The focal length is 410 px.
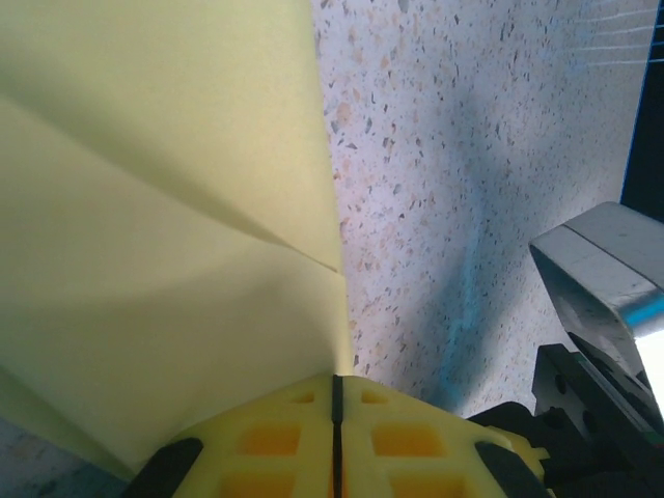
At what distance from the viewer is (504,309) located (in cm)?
19.8

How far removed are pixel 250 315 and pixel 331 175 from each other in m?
0.034

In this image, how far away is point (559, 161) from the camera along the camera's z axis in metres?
0.225

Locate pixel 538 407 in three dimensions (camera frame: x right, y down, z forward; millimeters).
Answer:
(79, 61, 153)

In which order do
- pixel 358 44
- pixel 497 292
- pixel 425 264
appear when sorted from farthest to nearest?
1. pixel 497 292
2. pixel 425 264
3. pixel 358 44

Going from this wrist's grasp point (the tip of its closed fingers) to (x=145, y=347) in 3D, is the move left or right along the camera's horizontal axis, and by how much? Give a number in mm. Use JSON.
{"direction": "left", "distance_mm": 29}

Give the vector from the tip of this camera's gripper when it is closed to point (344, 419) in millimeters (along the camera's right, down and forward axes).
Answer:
(1, -5, -24)

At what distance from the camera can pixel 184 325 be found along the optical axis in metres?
0.063

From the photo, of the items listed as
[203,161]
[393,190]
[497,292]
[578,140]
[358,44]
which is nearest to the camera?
[203,161]

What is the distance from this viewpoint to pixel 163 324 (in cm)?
6.1

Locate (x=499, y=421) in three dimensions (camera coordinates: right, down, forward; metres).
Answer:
(0.054, 0.056, 0.130)

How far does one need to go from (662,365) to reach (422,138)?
77 millimetres

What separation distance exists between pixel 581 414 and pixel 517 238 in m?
0.088

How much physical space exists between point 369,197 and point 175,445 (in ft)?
0.213

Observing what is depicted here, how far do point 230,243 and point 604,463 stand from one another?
124 mm

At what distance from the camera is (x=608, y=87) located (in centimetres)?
29.0

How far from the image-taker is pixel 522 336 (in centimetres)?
23.5

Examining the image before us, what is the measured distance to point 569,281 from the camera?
0.098 meters

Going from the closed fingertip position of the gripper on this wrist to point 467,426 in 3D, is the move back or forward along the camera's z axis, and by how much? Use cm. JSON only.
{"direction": "back", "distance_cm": 2.7}

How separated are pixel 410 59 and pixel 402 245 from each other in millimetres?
48

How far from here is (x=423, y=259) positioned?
0.409 ft

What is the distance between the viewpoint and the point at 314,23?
0.245 feet

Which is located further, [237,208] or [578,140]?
[578,140]

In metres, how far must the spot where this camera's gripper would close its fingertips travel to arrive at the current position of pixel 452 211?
0.073

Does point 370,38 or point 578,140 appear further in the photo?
point 578,140

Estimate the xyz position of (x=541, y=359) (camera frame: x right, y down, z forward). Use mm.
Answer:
(78, 42, 150)
